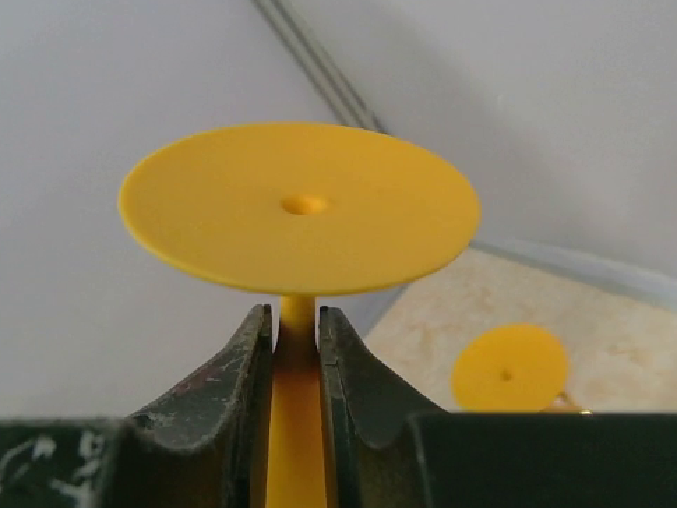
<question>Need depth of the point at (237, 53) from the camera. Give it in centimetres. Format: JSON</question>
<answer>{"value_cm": 69.6}</answer>
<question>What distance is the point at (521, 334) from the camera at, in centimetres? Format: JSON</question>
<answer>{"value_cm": 36.5}</answer>
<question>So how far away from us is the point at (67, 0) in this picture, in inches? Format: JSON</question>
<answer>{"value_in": 22.9}</answer>
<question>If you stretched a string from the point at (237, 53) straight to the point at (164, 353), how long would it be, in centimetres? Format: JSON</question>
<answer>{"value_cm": 41.4}</answer>
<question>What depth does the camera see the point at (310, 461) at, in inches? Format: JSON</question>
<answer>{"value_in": 4.7}</answer>
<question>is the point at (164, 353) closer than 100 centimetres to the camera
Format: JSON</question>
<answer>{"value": true}</answer>
